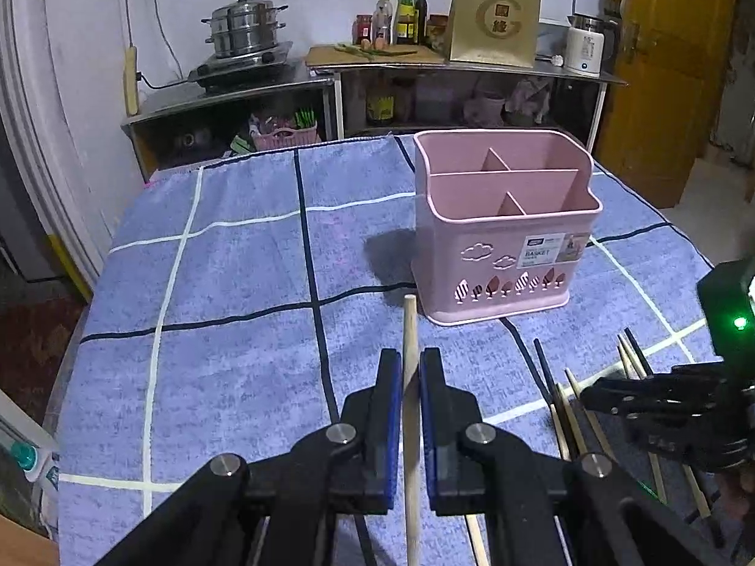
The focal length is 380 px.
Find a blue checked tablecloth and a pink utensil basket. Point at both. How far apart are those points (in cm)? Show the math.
Blue checked tablecloth: at (234, 276), depth ≈ 36.1 cm
Pink utensil basket: at (506, 227), depth ≈ 27.1 cm
Difference in the image plane ≈ 25.8 cm
Depth difference = 36.1 − 27.1 = 9.0 cm
Straight-line distance = √(difference in the image plane² + depth difference²) = √(25.8² + 9.0²) = 27.3 cm
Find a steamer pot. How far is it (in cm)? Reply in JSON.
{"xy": [243, 25], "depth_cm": 96.6}
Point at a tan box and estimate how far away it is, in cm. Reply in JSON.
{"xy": [494, 19], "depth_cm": 100.5}
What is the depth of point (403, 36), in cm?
134.2
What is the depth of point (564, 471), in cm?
6.9
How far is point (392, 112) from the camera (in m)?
1.467
